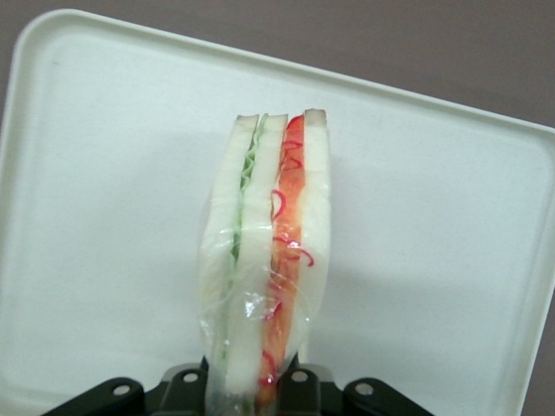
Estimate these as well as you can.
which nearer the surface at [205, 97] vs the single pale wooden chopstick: no single pale wooden chopstick in this image
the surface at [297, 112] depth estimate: 259 millimetres
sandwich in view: yes
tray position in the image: [441, 228]
